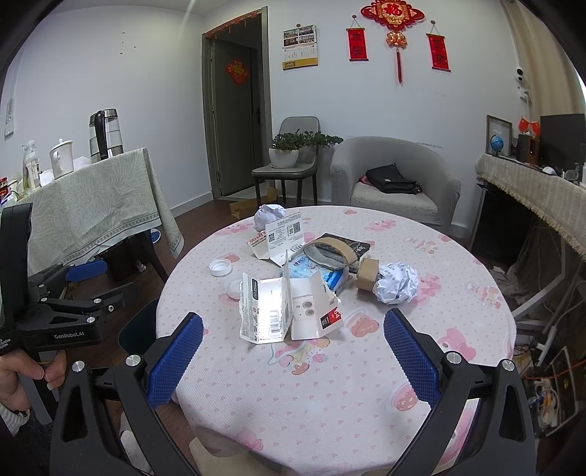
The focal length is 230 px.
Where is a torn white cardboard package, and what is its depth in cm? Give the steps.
Location: (281, 237)
Edges: (259, 259), (301, 220)
Apparent size = √((301 − 259)² + (259 − 220)²) = 57 px
Real size ≈ 8.6 cm
Distance = focal length × real size / apparent size = 230 × 8.6 / 57 = 34.7 cm
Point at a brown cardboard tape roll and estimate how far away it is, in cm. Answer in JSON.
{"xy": [367, 275], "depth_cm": 22.5}
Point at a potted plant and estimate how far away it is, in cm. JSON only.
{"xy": [284, 156], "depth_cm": 149.2}
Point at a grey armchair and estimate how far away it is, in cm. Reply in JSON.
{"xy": [432, 207], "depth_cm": 99.5}
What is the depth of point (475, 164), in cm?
115.4
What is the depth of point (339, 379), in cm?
15.7
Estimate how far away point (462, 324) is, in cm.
18.3
